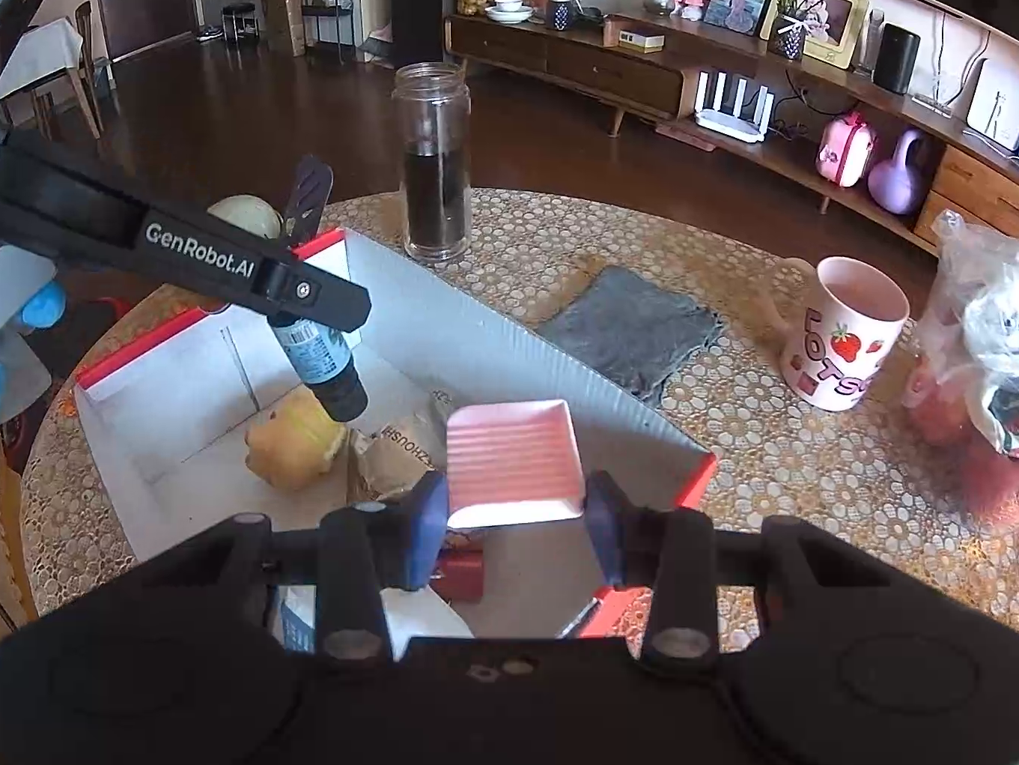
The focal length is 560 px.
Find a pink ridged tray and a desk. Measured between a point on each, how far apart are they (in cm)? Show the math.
Pink ridged tray: at (512, 458), depth ≈ 15.6 cm
Desk: at (792, 463), depth ≈ 35.7 cm
Gap in the image plane ≈ 20.1 cm
Depth gap = 35.7 − 15.6 = 20.1 cm
Straight-line distance = √(gap in the image plane² + depth gap²) = √(20.1² + 20.1²) = 28.4 cm
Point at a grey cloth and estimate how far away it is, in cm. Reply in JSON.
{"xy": [632, 333], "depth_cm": 43.5}
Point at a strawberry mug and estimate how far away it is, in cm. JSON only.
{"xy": [844, 343], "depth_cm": 35.0}
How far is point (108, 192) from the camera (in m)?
0.097
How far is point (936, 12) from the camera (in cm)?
110.2
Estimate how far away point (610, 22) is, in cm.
164.8
